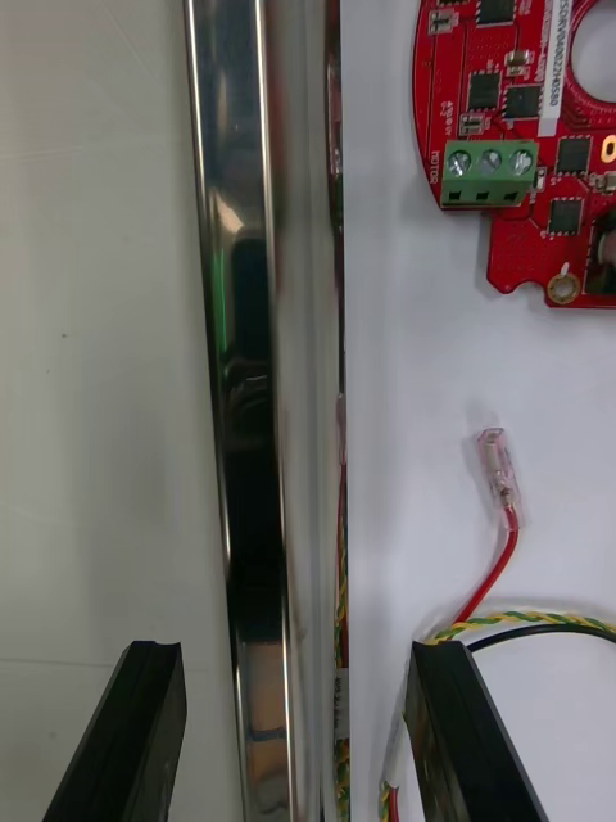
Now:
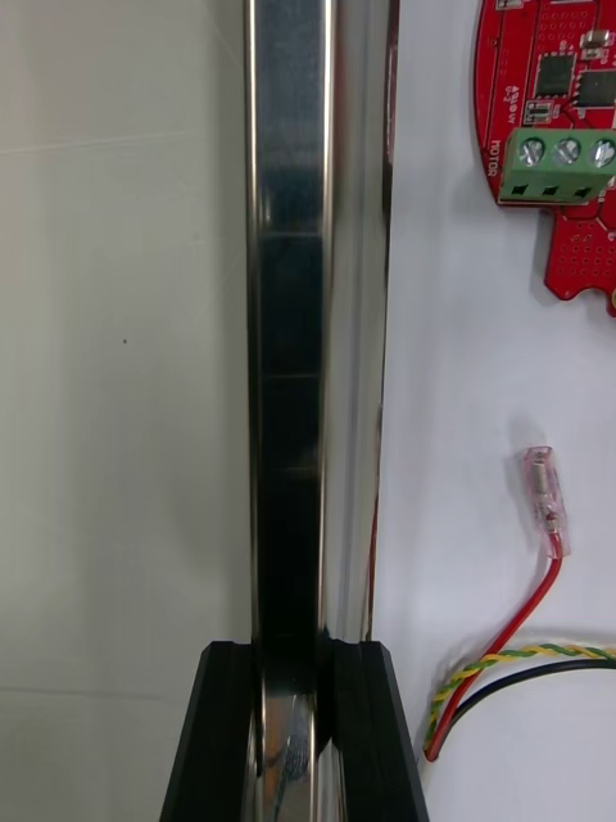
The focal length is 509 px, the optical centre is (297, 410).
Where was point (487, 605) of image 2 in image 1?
[453, 576]
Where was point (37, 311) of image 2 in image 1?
out of view
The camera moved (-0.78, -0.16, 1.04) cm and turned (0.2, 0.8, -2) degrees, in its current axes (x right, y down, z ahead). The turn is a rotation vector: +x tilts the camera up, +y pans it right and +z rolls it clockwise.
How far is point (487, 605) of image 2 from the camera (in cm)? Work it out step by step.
In image 1: (453, 576)
Lens distortion: small
Without the rotation = (453, 576) rotated by (-0.2, -0.8, 2) degrees = (440, 582)
Disparity in x = 440 - 487 = -47 px
Pixels from centre = 440 - 297 = 143 px
Depth = (focal length × move right - pixels from centre × move ahead) / disparity = (509 × (-0.78) - 143 × 1.04) / (-47) = (-397.02 - 148.72) / (-47) = -545.74 / (-47) = 11.6 cm
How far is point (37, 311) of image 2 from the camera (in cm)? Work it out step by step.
In image 1: out of view, so can't triangulate
Depth by eye ≈ 10.2 cm
